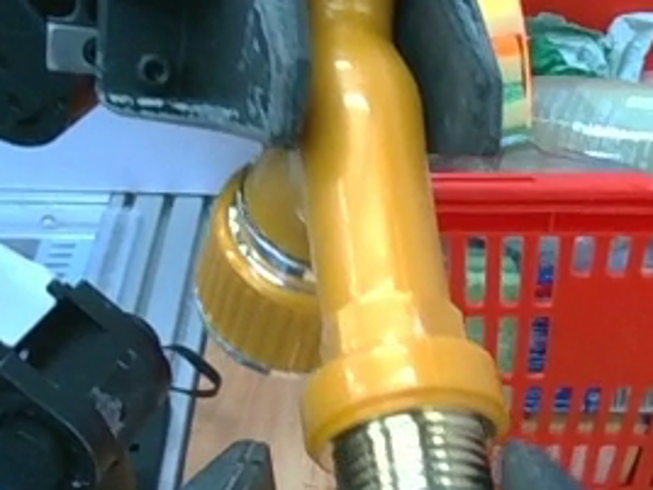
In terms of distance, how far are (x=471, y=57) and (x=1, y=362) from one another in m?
0.352

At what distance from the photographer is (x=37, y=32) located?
32.0cm

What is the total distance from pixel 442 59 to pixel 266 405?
0.503 metres

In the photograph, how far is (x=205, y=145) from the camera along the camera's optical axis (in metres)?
0.792

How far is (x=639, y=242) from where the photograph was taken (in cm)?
43.4

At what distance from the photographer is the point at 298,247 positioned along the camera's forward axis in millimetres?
179

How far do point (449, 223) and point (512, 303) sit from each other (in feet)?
0.219

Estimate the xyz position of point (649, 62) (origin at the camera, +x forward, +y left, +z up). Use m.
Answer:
(0.690, -0.214, 0.119)

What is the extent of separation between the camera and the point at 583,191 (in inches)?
16.02

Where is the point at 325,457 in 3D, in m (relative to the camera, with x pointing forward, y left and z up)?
(0.134, 0.000, -0.028)

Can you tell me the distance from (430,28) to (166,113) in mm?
59

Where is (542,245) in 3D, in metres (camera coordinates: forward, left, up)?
(0.459, -0.096, -0.001)

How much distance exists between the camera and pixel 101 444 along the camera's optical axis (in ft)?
1.547

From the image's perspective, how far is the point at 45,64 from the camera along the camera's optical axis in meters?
0.325

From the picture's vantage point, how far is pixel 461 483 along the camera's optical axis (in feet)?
0.403

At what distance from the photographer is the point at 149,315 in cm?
71.3
